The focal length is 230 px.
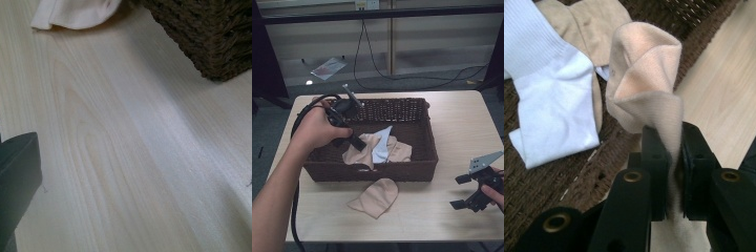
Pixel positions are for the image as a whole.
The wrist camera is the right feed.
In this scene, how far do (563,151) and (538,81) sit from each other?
3.26 inches

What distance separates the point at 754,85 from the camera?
34.5 cm

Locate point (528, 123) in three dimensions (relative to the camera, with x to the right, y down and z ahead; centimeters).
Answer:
(-10.7, -0.3, 25.0)

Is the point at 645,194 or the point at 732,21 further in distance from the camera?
the point at 732,21

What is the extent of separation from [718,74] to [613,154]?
22.4 cm

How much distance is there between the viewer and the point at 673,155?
0.086m

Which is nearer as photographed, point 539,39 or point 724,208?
point 724,208

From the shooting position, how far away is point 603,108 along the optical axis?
28.6cm

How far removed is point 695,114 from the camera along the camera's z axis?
31.8cm

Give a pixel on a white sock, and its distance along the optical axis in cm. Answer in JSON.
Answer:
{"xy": [547, 99], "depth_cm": 25.7}

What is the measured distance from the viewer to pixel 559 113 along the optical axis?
0.257 metres

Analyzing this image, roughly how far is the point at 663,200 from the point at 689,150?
0.020 metres

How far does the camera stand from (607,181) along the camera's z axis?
0.174 meters

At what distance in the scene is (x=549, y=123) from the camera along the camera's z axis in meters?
0.252

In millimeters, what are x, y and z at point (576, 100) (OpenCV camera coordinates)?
(-60, -29, 266)

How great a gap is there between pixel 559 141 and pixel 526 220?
95 mm

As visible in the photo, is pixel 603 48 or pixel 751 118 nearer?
pixel 603 48

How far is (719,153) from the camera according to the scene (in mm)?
322
